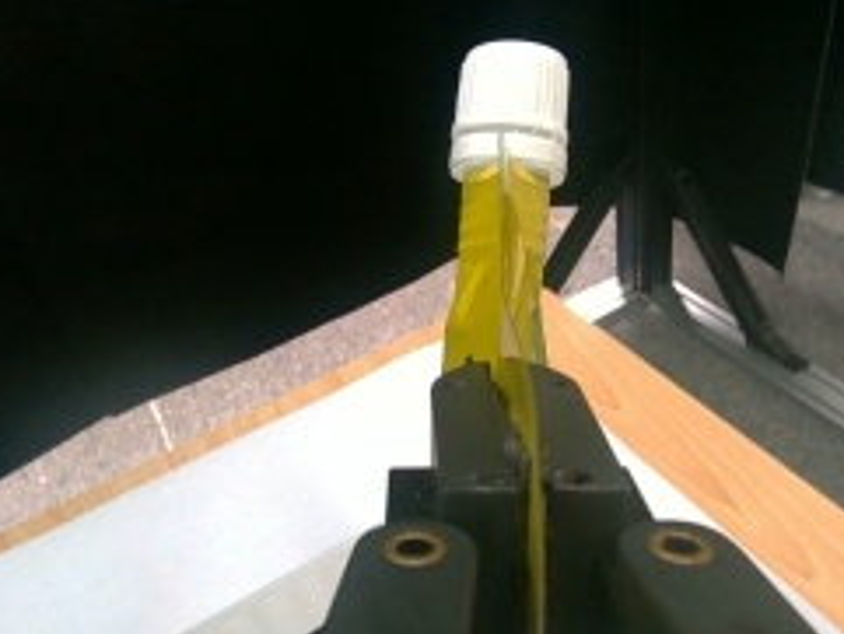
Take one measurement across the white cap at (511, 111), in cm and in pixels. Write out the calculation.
True span ≈ 1.8 cm
Edge pixels: (457, 107), (565, 115)
Apparent span = √((565 - 457)² + (115 - 107)²) = 108 px
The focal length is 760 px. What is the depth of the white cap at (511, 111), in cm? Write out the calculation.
Depth = focal length · true span / apparent span = 760 · 1.8 / 108 = 12.7 cm
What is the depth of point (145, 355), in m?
1.26
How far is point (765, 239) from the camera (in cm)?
133.3
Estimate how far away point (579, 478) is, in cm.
8.1
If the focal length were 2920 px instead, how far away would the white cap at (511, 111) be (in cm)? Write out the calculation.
Depth = focal length · true span / apparent span = 2920 · 1.8 / 108 = 48.7 cm
